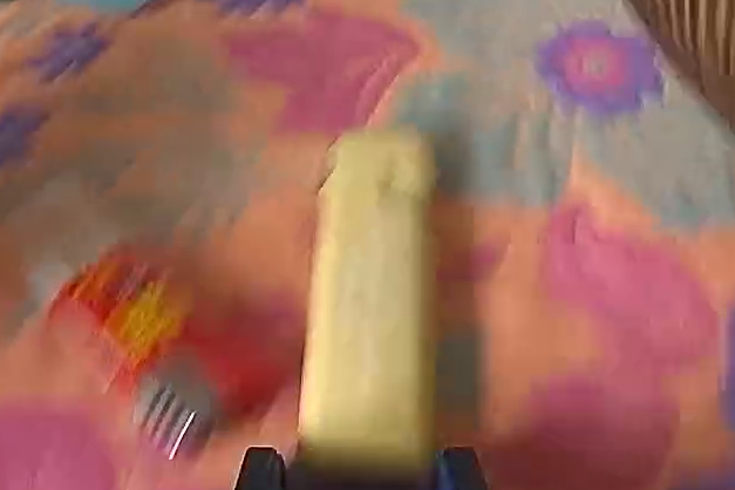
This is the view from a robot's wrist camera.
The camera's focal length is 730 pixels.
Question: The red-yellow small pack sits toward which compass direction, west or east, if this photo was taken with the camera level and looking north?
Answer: west

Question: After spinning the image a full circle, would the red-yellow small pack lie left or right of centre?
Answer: left

